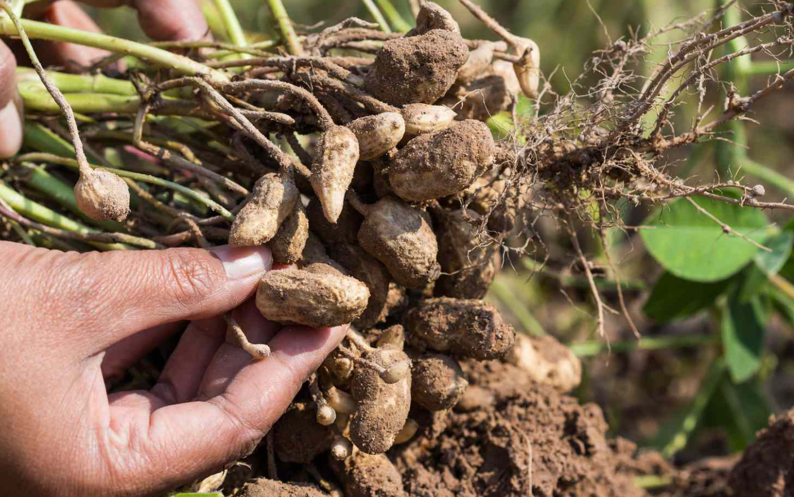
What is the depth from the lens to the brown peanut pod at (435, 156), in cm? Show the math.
Edge pixels: (388, 183), (495, 143)
True size across the view ≈ 3.3 cm
Size in the image = √((495 − 388)² + (183 − 143)²) = 114 px
Focal length ≈ 1240 px
Distance = focal length × true size / size in the image = 1240 × 3.3 / 114 = 35.9 cm
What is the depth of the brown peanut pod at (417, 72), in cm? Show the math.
Edge pixels: (371, 64), (464, 64)
True size across the view ≈ 2.7 cm
Size in the image = 464 − 371 = 93 px
Distance = focal length × true size / size in the image = 1240 × 2.7 / 93 = 36.0 cm
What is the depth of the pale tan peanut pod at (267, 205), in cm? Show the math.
Edge pixels: (283, 173), (239, 246)
True size across the view ≈ 2.4 cm
Size in the image = √((283 − 239)² + (246 − 173)²) = 85 px
Distance = focal length × true size / size in the image = 1240 × 2.4 / 85 = 35.0 cm
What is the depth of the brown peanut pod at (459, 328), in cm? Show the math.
Edge pixels: (404, 318), (515, 336)
True size across the view ≈ 3.4 cm
Size in the image = √((515 − 404)² + (336 − 318)²) = 112 px
Distance = focal length × true size / size in the image = 1240 × 3.4 / 112 = 37.6 cm
